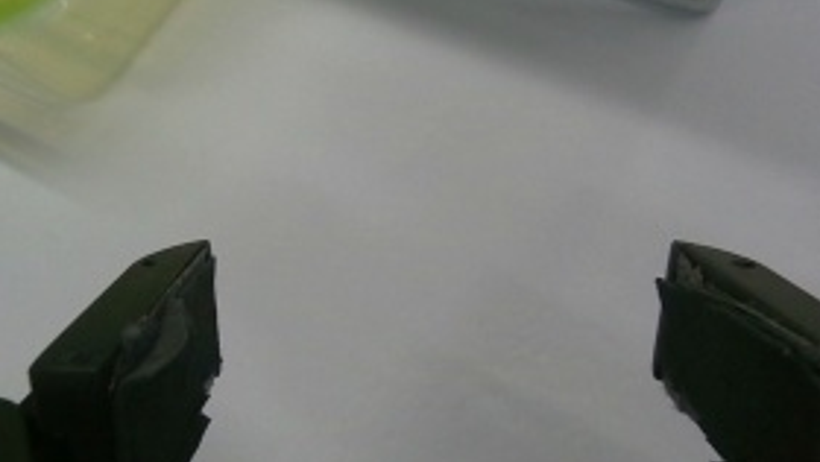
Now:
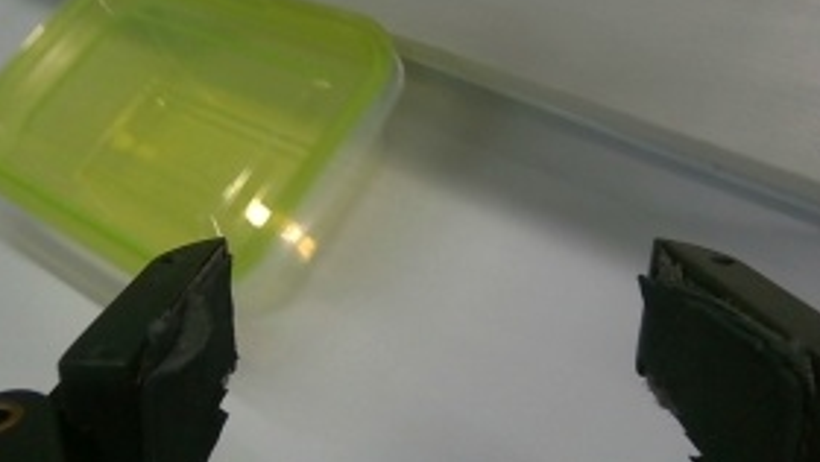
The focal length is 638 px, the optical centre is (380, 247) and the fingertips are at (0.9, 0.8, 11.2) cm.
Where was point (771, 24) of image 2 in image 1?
out of view
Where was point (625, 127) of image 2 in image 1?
out of view
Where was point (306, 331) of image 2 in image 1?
[123, 117]
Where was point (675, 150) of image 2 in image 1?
out of view
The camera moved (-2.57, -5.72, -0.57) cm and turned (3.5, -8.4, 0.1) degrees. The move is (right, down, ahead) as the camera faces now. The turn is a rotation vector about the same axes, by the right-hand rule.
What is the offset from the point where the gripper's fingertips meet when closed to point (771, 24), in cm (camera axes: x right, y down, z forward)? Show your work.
Same point in image 1: out of view, so can't triangulate
Depth by eye ≈ 21.2 cm
Right of the camera = (x - centre x) · depth / focal length = (771 - 380) · 21.2 / 638 = 13.0 cm
Down from the camera = (y - centre y) · depth / focal length = (24 - 247) · 21.2 / 638 = -7.4 cm
From the fingertips = (right, down, depth) - fingertips = (13.0, -7.4, 21.2) - (0.9, 0.8, 11.2) = (12.1, -8.2, 10.0) cm
Would the fingertips close on that exact spot? no
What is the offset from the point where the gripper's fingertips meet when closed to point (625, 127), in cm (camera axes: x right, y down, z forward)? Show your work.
Same point in image 1: out of view, so can't triangulate
Depth by eye ≈ 21.4 cm
Right of the camera = (x - centre x) · depth / focal length = (625 - 380) · 21.4 / 638 = 8.2 cm
Down from the camera = (y - centre y) · depth / focal length = (127 - 247) · 21.4 / 638 = -4.0 cm
From the fingertips = (right, down, depth) - fingertips = (8.2, -4.0, 21.4) - (0.9, 0.8, 11.2) = (7.3, -4.8, 10.2) cm
Would the fingertips close on that exact spot? no
